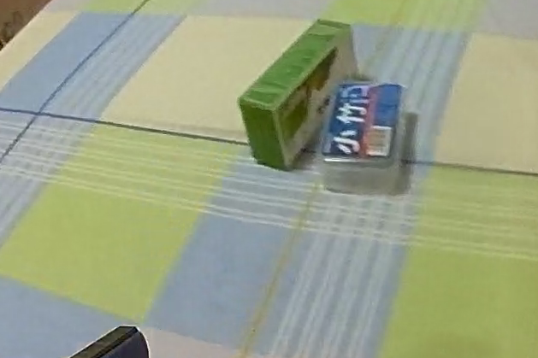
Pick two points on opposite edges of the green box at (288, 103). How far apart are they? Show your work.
Physical size ≈ 12.7 cm
Endpoints: (251, 152), (350, 26)
Apparent size = √((350 − 251)² + (152 − 26)²) = 160 px
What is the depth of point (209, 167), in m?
0.478
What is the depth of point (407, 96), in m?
0.517
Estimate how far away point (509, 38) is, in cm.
57.0
